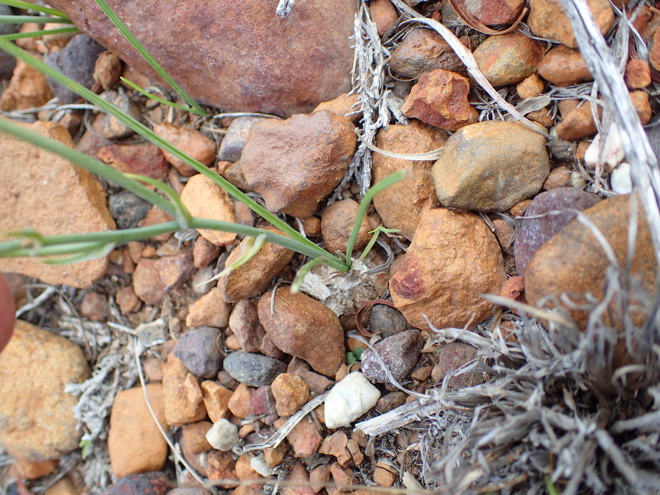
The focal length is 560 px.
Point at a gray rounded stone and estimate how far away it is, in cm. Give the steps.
Pixel: (548, 222)
Endpoints: (513, 255), (579, 189)
Span in the image = sqrt((579 - 513)^2 + (255 - 189)^2) = 93 px
Real span: about 2.9 cm
Depth = focal length * real span / span in the image = 560 * 2.9 / 93 = 17.5 cm
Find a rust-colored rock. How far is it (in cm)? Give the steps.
Pixel: (449, 270)
Endpoints: (424, 328), (474, 214)
Span in the image = sqrt((474 - 424)^2 + (328 - 214)^2) = 124 px
Real span: about 4.1 cm
Depth = focal length * real span / span in the image = 560 * 4.1 / 124 = 18.5 cm
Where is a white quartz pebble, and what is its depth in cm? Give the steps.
Pixel: (349, 400)
Endpoints: (325, 423), (369, 381)
Span in the image = sqrt((369 - 325)^2 + (423 - 381)^2) = 61 px
Real span: about 2.1 cm
Depth = focal length * real span / span in the image = 560 * 2.1 / 61 = 19.3 cm
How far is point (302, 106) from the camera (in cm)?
22.0
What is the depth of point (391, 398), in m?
0.192
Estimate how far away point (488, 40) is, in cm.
19.0
